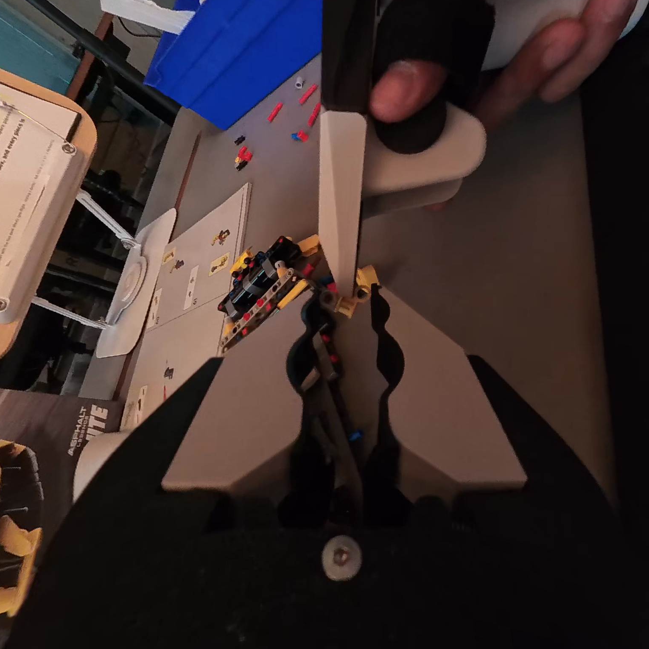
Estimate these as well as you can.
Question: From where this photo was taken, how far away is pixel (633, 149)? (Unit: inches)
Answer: ~4.7in

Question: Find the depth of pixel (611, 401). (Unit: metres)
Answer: ~0.112m

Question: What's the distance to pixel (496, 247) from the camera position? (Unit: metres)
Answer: ~0.165m

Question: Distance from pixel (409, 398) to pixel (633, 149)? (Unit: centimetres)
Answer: ~13.4cm

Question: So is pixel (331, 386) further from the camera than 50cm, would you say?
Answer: no

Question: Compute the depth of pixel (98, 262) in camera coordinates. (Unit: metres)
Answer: ~1.906m

